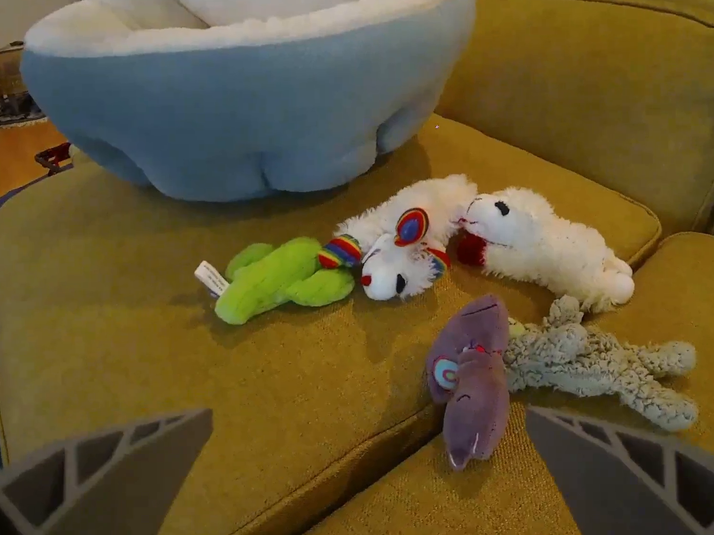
<question>What's the real length of the purple toy at (465,367), longest dimension? (in mm) No need to be exact.</question>
<answer>102</answer>
<question>Tell me the distance from the viewpoint to the white lamb at (519,239). (in mm) No need to be exact.</question>
<answer>387</answer>
